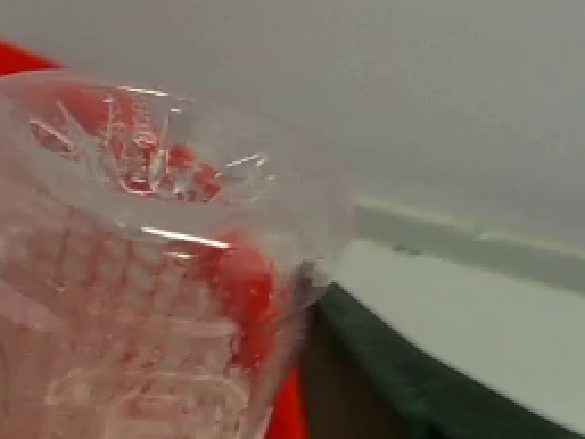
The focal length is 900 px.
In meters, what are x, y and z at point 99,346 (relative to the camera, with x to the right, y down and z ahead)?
(-0.029, 0.019, 0.132)

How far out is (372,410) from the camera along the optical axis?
10.3 cm

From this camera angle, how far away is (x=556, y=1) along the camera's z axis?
42.8 centimetres

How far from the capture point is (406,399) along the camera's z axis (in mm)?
96

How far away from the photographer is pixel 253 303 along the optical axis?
144 mm

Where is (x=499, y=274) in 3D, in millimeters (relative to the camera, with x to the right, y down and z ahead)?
(111, 29, 517)

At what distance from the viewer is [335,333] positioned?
122 mm

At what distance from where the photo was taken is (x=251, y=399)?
0.487ft

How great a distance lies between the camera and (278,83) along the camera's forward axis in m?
0.484

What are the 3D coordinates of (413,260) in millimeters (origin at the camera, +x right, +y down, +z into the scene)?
(63, 22, 508)

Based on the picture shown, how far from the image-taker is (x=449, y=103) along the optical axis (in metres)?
0.481

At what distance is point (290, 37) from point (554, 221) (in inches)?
7.44

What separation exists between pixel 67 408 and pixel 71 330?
0.50 inches

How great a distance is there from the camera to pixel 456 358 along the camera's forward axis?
47.1 cm

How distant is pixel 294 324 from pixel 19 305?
45 millimetres
